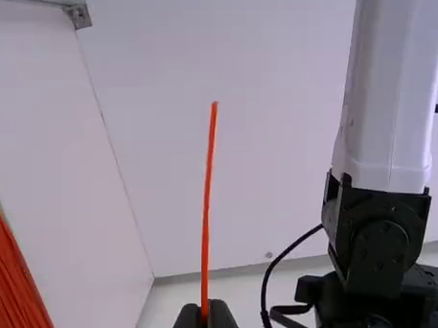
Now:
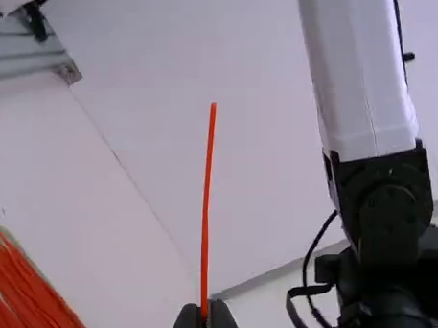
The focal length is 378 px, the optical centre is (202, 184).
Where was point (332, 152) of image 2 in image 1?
[345, 174]
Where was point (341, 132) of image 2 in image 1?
[360, 159]
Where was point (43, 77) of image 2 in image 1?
[53, 12]
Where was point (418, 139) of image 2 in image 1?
[426, 187]
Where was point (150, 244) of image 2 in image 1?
[113, 211]
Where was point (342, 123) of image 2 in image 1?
[362, 151]
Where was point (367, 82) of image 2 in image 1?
[397, 121]
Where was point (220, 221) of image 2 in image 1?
[186, 208]
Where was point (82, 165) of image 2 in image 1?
[68, 114]
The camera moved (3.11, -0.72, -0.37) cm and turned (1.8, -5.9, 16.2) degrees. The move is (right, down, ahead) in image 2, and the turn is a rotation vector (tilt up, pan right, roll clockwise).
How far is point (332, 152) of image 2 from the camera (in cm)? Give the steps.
Same point in image 1: (345, 174)
Lens distortion: small
With the camera's turn undone = (345, 174) rotated by (-1.8, 5.9, -16.2) degrees = (383, 139)
Disparity in x = 383 - 332 = 51 px
Pixels from centre = 383 - 202 = 181 px
Depth = (focal length * move right - pixels from centre * move ahead) / disparity = (378 * 3.11 - 181 * (-0.37)) / 51 = (1175.58 - (-66.97)) / 51 = 1242.55 / 51 = 24.4 cm
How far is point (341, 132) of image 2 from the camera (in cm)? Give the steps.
Same point in image 1: (360, 159)
Lens distortion: small
With the camera's turn undone = (360, 159) rotated by (-1.8, 5.9, -16.2) degrees = (394, 119)
Disparity in x = 394 - 341 = 53 px
Pixels from centre = 394 - 202 = 192 px
Depth = (focal length * move right - pixels from centre * move ahead) / disparity = (378 * 3.11 - 192 * (-0.37)) / 53 = (1175.58 - (-71.04)) / 53 = 1246.62 / 53 = 23.5 cm
